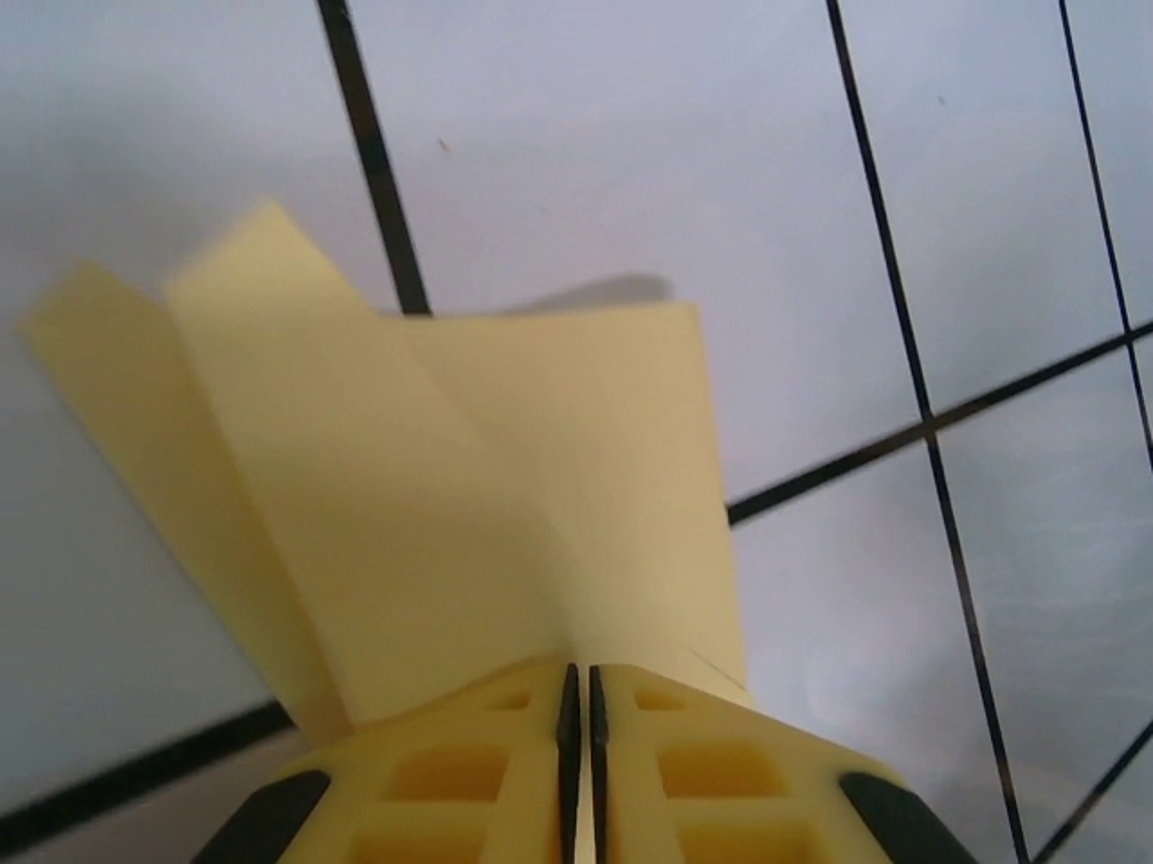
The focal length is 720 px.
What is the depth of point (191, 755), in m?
0.07
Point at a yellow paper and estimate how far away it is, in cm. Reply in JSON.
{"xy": [105, 342], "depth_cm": 7.2}
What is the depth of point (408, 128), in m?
0.09
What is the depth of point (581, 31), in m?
0.11
